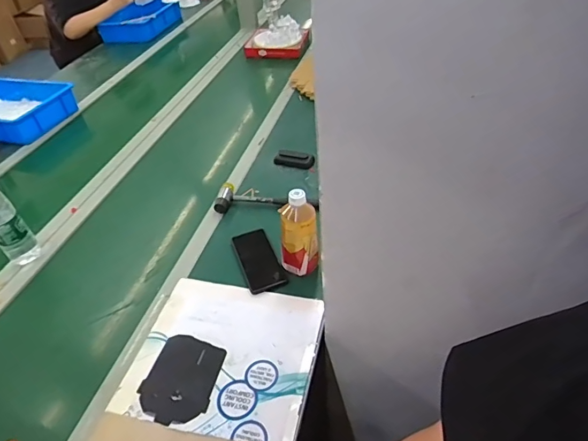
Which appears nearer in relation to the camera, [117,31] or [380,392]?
[380,392]

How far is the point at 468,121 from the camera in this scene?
1.450ft

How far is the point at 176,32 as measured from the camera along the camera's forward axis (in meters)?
2.069

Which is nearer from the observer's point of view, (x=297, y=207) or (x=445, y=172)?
(x=445, y=172)

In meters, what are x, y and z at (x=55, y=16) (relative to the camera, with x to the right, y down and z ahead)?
(-1.112, -0.948, 1.967)

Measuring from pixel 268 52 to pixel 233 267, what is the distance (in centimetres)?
117.9

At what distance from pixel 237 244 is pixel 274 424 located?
388mm

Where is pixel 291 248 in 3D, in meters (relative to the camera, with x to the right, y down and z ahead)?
(-0.004, 0.054, 0.808)

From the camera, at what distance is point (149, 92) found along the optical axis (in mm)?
2299

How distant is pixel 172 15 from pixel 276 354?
192.2cm

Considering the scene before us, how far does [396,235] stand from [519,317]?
20.8 cm

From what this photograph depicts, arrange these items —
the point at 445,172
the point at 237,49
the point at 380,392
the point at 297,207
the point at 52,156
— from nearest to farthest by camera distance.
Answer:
the point at 445,172, the point at 297,207, the point at 380,392, the point at 52,156, the point at 237,49

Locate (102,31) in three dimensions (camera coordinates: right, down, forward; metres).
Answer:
(-0.886, -0.877, 1.956)

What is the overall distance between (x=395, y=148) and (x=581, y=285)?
302mm

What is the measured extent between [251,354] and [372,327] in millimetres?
216

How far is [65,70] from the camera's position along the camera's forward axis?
2004mm

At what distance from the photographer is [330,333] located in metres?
0.765

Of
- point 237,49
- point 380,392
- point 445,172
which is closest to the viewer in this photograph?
point 445,172

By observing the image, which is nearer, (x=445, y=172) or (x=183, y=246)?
(x=445, y=172)

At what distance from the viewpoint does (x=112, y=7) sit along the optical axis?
73.87 inches

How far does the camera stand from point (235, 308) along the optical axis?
800 mm

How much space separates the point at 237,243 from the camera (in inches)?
36.15

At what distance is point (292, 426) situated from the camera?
642 millimetres
